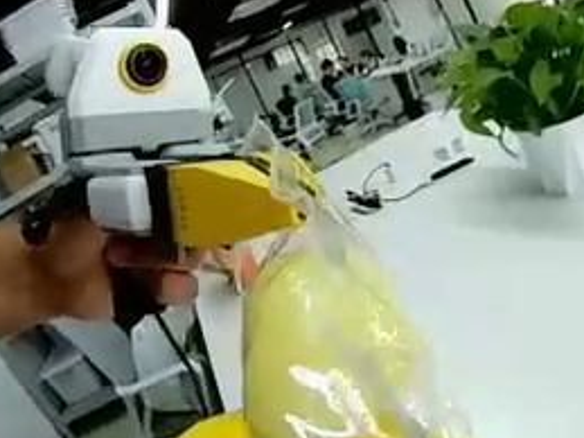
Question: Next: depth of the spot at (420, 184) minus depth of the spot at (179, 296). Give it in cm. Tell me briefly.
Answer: By about 85.6 cm.

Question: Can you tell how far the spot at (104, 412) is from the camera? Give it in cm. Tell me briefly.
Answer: Approximately 257.2 cm.

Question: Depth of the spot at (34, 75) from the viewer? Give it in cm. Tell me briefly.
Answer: Approximately 214.7 cm.

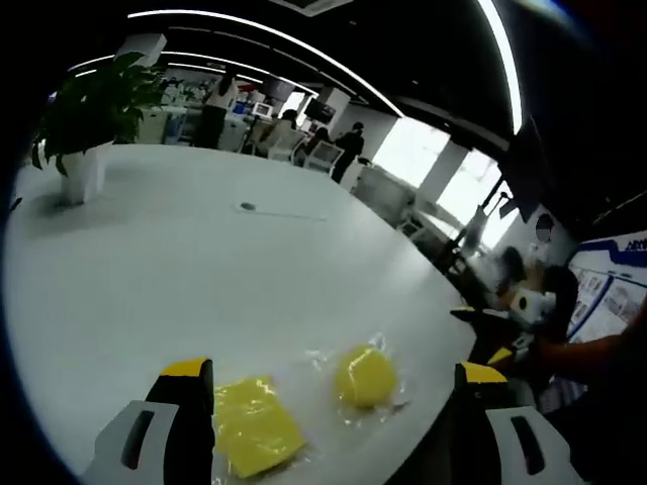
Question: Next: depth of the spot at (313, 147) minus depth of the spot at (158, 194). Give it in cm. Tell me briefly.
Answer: By about 245.2 cm.

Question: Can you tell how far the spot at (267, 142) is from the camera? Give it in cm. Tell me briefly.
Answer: Approximately 228.7 cm.

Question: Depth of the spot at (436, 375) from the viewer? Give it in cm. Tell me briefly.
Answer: Approximately 33.6 cm.

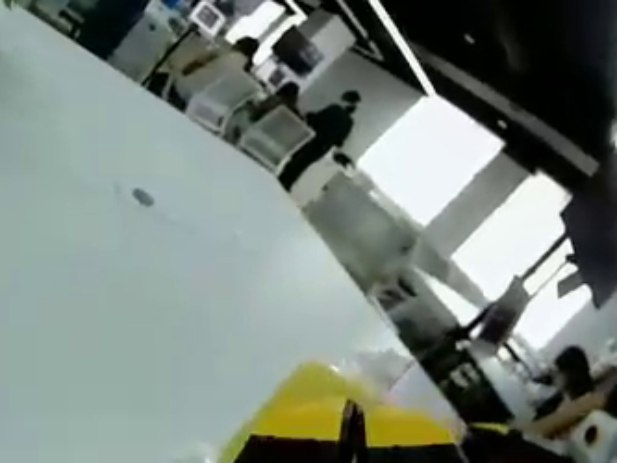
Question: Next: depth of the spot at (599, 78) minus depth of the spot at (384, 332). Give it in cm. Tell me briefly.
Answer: By about 141.1 cm.

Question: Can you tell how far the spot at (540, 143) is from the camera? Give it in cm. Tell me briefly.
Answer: Approximately 384.9 cm.

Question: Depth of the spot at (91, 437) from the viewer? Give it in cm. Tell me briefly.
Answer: Approximately 22.8 cm.

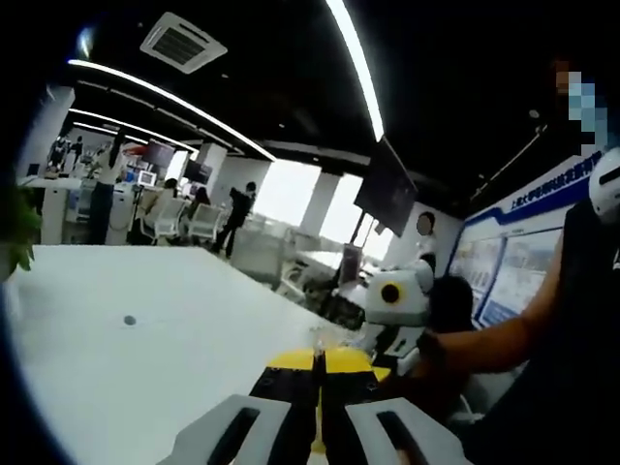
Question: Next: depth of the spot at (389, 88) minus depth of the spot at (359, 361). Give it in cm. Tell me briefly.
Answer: By about 154.4 cm.

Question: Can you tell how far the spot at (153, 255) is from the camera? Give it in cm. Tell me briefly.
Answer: Approximately 74.0 cm.

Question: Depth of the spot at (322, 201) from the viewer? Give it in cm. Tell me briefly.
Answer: Approximately 499.0 cm.

